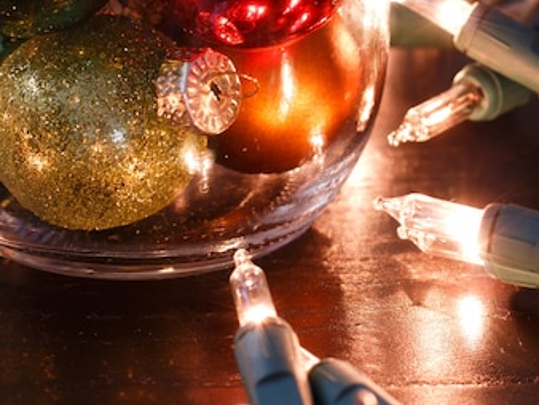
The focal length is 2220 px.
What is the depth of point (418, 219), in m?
0.425
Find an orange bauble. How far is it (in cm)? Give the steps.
Location: (292, 101)
Edge pixels: (233, 168), (350, 34)
Span in pixels = sqrt((350 - 233)**2 + (168 - 34)**2) = 178 px
Actual span ~ 3.4 cm
Distance from the camera = focal length * actual span / span in pixels = 2220 * 3.4 / 178 = 42.4 cm
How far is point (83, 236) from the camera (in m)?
0.417
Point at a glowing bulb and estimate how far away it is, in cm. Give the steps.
Location: (437, 225)
Edge pixels: (377, 200), (477, 243)
Span in pixels = sqrt((477 - 377)**2 + (243 - 200)**2) = 109 px
Actual span ~ 2.1 cm
Distance from the camera = focal length * actual span / span in pixels = 2220 * 2.1 / 109 = 42.8 cm
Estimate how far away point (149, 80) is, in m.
0.400
